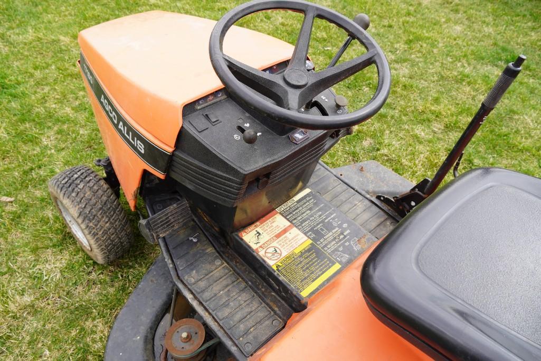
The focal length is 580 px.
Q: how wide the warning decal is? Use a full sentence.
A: From the image, the width of the warning decal is estimated at 26cm.
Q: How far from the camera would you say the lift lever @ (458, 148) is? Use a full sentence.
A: The z-distance from the camera to the lift lever @ (458, 148) is 114cm.
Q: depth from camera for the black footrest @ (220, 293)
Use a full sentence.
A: The estimated depth of the black footrest @ (220, 293) from the camera is 108cm.
